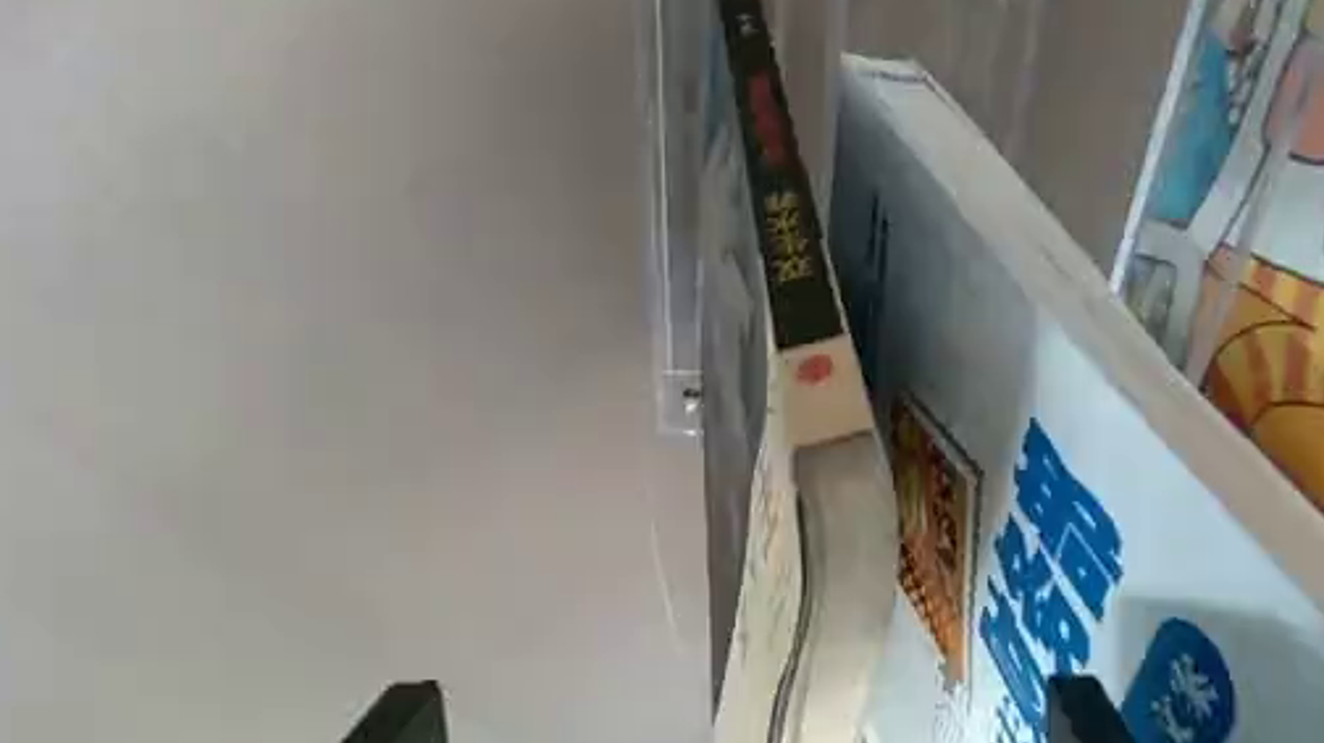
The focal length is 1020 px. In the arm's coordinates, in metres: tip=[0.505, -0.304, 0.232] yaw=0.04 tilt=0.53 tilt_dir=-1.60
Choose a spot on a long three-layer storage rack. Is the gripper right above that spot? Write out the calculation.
Long three-layer storage rack: pixel (684, 90)
Going straight down, the gripper lands at: (767, 572)
Gap right in the picture: about -0.042 m
Gap up in the picture: about 0.000 m
Picture right, in the arm's axes = (cos(yaw), sin(yaw)) = (cos(0.04), sin(0.04)) = (0.999, 0.040)
Picture up, in the arm's axes = (-sin(yaw), cos(yaw)) = (-0.040, 0.999)
Move = gap right * picture right + gap up * picture up = -0.042 * (0.999, 0.040) + 0.000 * (-0.040, 0.999) = (-0.042, -0.002) m
Goal = tip + move = (0.505, -0.304) + (-0.042, -0.002) = (0.463, -0.306) m
Length of the move = sqrt((-0.042)^2 + (-0.002)^2) = 0.042 m
Lined up (within 0.02 m)? 0.042 >= 0.02, so no
